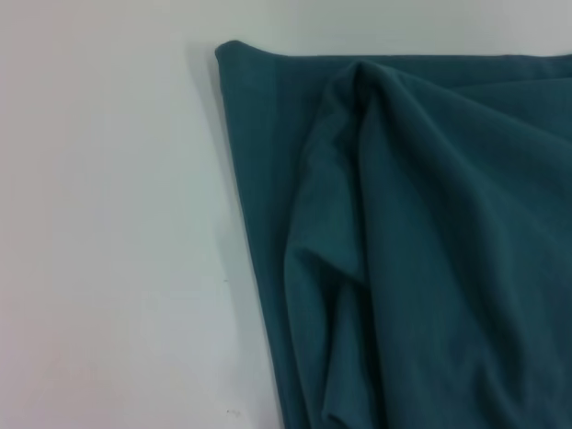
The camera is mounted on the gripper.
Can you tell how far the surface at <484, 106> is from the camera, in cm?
Roughly 25.4cm.
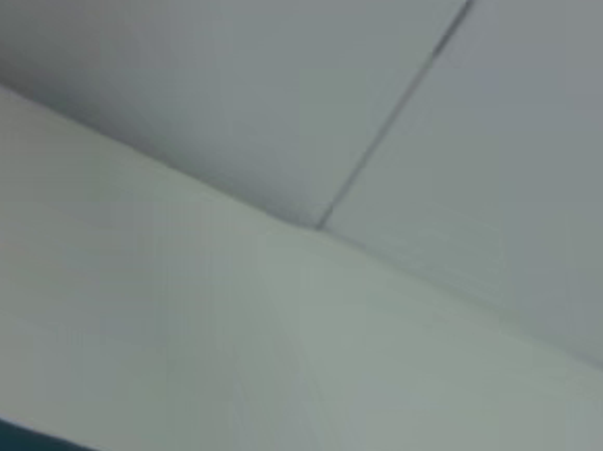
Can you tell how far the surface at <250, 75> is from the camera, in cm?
Roughly 88.3cm.
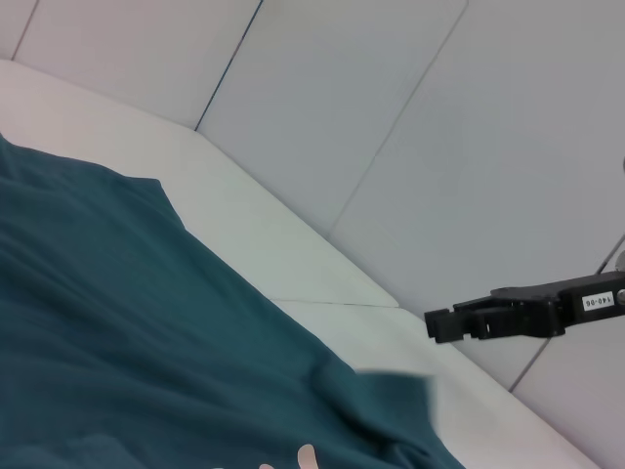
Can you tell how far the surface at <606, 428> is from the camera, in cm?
Roughly 75.3cm.
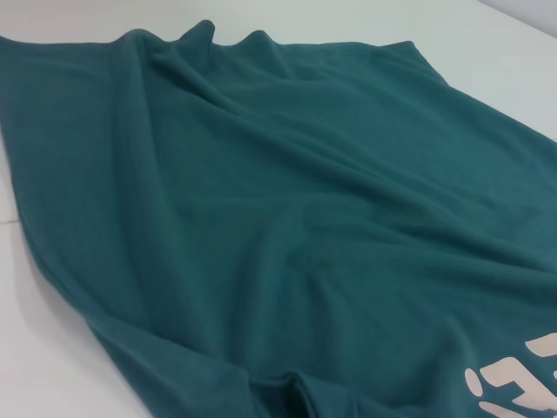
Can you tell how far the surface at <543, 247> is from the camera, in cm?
Roughly 37.0cm.
